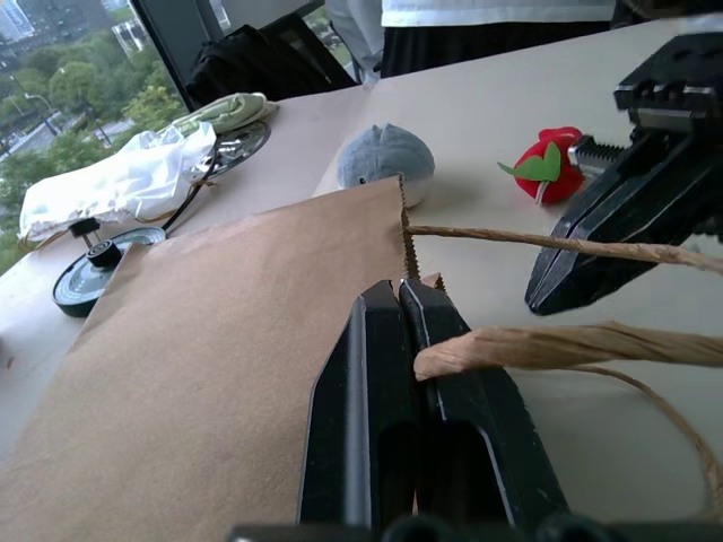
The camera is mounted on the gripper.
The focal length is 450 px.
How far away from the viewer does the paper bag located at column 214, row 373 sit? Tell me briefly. The paper bag located at column 214, row 373 sits about 5.5 in away.
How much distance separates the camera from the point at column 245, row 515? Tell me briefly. 3.8 in or so.
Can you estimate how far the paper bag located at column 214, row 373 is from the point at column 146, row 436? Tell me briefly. It's about 1.0 in.
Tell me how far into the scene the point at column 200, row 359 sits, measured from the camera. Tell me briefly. Its depth is about 5.8 in.
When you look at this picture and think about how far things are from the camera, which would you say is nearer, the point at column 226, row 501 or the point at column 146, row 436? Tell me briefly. The point at column 226, row 501, I think.
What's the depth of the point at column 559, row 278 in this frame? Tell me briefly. It's roughly 5.6 in from the lens.
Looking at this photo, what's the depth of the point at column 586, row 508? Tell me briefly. 6.5 in.
